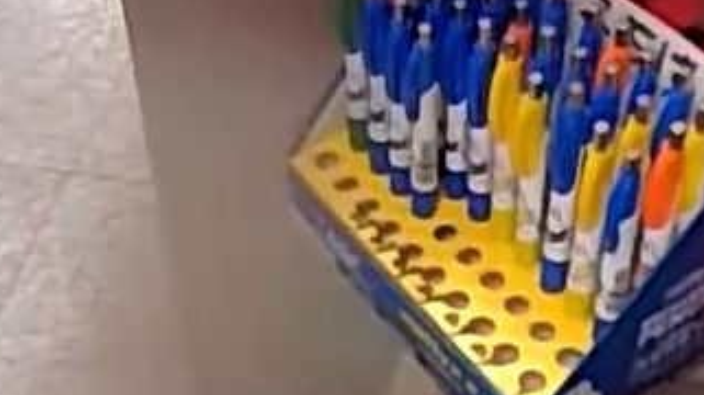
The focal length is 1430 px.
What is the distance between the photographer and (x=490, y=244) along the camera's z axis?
0.598 m

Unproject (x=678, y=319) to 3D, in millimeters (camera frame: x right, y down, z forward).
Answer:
(124, 46, 552)

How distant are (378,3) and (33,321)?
0.796 metres

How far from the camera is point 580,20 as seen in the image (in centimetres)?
55.4

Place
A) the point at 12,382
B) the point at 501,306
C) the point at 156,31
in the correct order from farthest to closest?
the point at 12,382 → the point at 156,31 → the point at 501,306

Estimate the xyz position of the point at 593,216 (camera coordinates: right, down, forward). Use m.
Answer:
(0.088, 0.007, 0.524)

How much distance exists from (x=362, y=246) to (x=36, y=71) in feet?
3.197

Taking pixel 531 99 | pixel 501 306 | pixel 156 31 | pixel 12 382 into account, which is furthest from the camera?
pixel 12 382

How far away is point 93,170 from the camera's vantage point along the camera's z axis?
54.89 inches

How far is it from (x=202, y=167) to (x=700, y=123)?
537mm

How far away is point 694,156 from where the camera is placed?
19.96 inches

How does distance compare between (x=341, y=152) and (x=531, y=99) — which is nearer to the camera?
(x=531, y=99)

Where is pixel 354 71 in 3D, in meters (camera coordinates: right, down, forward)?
(0.001, -0.054, 0.607)

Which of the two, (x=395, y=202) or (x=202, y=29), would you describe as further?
(x=202, y=29)

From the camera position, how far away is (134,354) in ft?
4.088

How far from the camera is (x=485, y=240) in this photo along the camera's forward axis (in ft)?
1.964

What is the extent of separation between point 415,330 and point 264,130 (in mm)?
396

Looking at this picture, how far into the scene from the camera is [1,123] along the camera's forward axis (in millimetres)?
1432

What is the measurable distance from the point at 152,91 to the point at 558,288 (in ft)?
1.340

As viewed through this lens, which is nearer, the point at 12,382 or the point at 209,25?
the point at 209,25

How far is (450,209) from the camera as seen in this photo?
1.992ft

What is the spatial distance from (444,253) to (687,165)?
12.5cm

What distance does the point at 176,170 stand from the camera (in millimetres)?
1000
